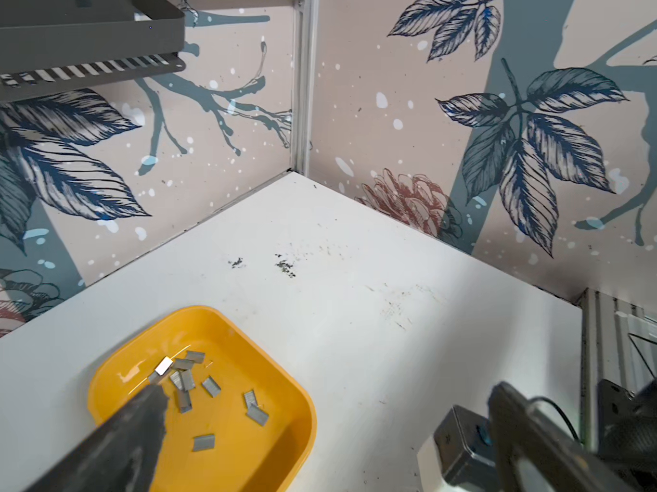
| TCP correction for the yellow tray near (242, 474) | 0.089m left, 0.318m down |
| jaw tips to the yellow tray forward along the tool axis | 0.140m |
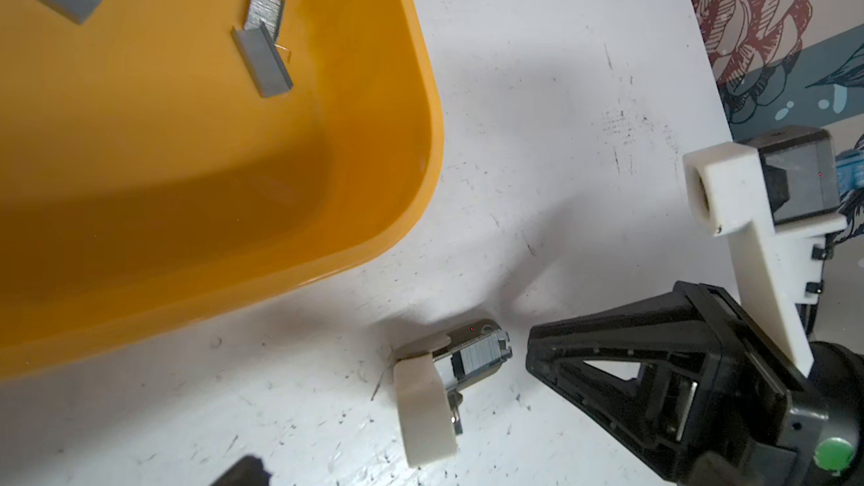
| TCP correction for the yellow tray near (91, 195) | 0.123m left, 0.032m up |
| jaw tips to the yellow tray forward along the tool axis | 0.072m |
